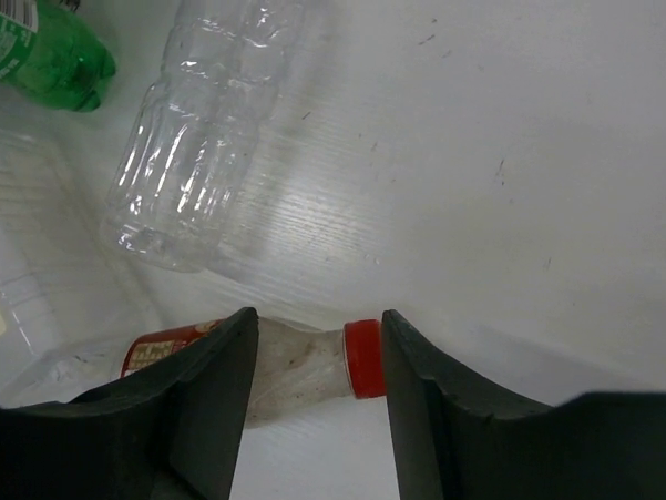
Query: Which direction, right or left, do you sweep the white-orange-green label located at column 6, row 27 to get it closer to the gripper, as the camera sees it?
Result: Right
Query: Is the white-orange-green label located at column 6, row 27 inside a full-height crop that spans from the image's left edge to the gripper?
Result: Yes
